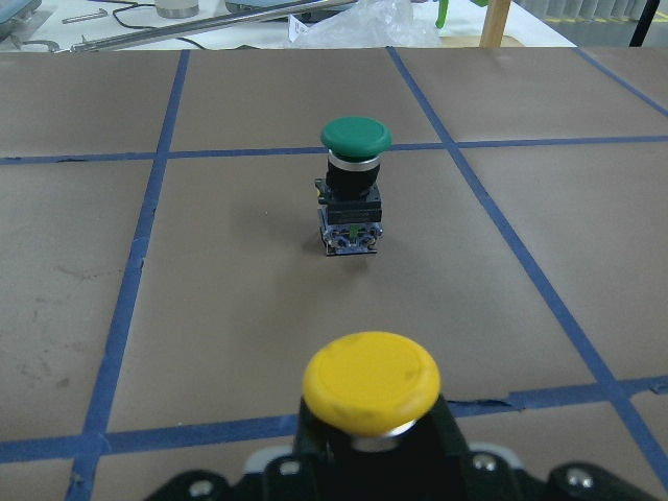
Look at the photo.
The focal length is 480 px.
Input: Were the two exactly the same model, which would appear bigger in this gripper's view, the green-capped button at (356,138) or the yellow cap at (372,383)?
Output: The yellow cap
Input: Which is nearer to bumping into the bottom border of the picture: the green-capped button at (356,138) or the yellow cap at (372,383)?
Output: The yellow cap
